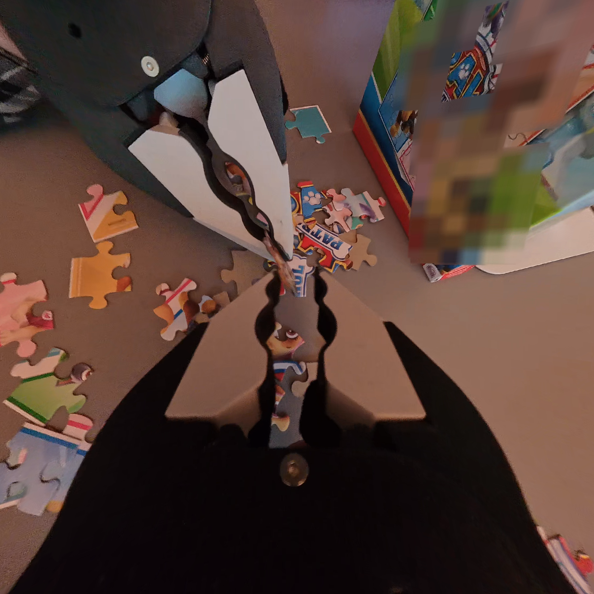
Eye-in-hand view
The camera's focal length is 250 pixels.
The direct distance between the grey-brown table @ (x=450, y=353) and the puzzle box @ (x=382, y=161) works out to 18.0 cm.
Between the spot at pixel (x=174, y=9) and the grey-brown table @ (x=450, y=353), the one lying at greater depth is the grey-brown table @ (x=450, y=353).
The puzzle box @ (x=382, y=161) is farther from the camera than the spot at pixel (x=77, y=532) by 18.6 cm.
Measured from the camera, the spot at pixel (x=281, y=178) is 13.3 cm away.
